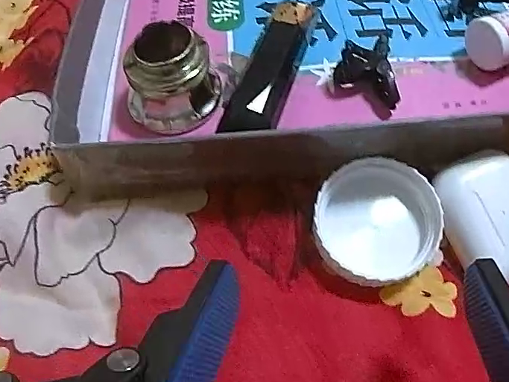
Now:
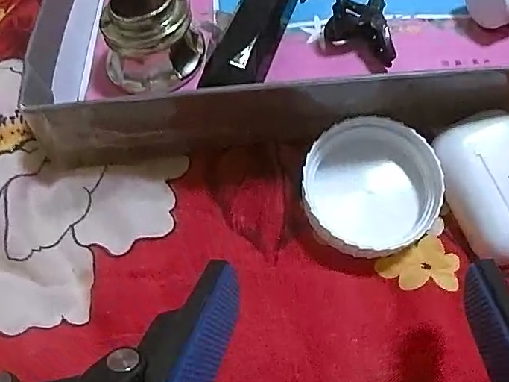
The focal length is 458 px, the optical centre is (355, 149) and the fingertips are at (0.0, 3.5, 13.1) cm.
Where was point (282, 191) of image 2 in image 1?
[293, 224]
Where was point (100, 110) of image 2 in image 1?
[127, 150]
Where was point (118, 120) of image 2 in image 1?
[142, 158]
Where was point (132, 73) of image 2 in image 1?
[154, 113]
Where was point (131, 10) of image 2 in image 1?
[154, 55]
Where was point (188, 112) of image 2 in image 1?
[208, 153]
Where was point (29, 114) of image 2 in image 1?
[59, 150]
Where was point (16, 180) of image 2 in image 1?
[45, 211]
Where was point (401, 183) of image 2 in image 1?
[404, 218]
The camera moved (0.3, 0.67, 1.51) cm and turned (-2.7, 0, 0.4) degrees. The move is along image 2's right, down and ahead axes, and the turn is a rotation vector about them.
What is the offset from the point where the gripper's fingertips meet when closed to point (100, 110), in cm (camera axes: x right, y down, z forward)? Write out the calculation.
Match in image 1: (127, 150)
Lens distortion: too large to triangulate
Depth ≈ 13.3 cm
Right of the camera ≈ -8.3 cm
Down from the camera ≈ -1.3 cm
From the fingertips = (right, down, depth) − fingertips = (-8.3, -1.3, 13.3) − (0.0, 3.5, 13.1) = (-8.3, -4.8, 0.2) cm
Between the fingers? no
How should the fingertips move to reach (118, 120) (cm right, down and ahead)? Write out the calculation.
Match in image 1: (142, 158)
Lens distortion: too large to triangulate
Depth ≈ 14.0 cm
Right of the camera ≈ -8.0 cm
Down from the camera ≈ -1.0 cm
From the fingertips = (right, down, depth) − fingertips = (-8.0, -1.0, 14.0) − (0.0, 3.5, 13.1) = (-8.0, -4.5, 0.9) cm
Between the fingers? no
